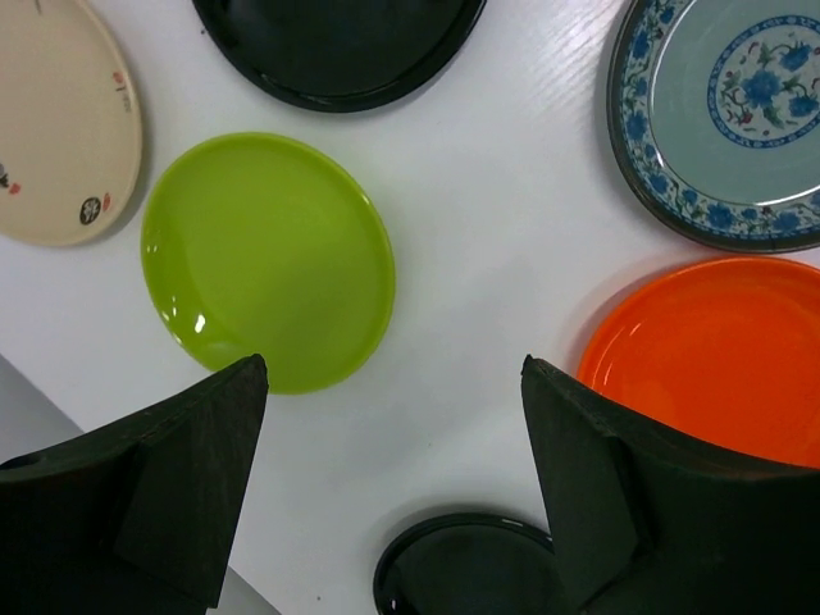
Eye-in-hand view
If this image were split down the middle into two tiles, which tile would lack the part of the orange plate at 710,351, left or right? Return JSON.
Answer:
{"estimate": "left"}
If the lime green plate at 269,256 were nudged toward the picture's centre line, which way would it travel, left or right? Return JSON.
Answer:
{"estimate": "right"}
